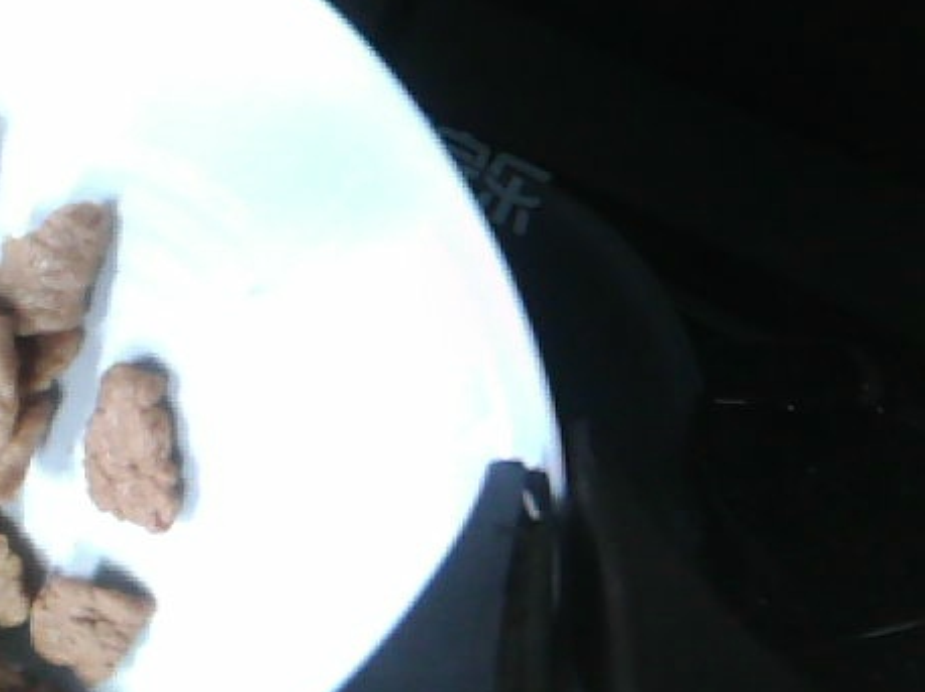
[INFO] object length the meat at (130, 465): 2.3 cm
[INFO] the meat at (130, 465) distance to camera: 14.8 cm
[INFO] camera-to-plate distance: 13.5 cm
[INFO] Distance (the meat at (130, 465), the plate at (310, 269)): 4.3 cm
